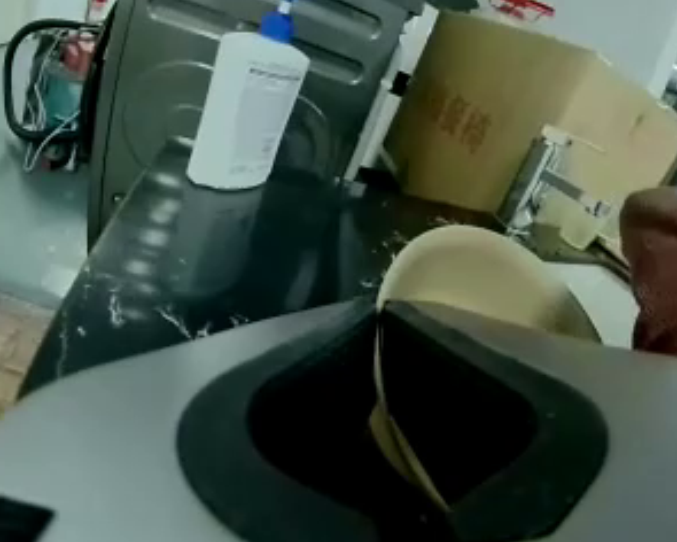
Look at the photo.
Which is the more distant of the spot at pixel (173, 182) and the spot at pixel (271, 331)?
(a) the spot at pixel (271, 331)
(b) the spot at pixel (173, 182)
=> b
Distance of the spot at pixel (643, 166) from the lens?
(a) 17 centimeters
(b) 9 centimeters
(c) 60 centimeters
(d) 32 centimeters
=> c
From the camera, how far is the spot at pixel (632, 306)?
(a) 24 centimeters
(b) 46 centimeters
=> b
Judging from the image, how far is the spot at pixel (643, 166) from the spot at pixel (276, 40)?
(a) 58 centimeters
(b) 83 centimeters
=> b
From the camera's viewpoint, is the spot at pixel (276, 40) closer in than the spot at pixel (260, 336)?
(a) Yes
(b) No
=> b
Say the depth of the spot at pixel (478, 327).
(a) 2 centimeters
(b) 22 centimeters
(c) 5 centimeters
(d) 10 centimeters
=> d
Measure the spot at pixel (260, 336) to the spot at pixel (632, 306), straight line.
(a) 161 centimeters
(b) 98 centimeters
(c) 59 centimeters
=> c
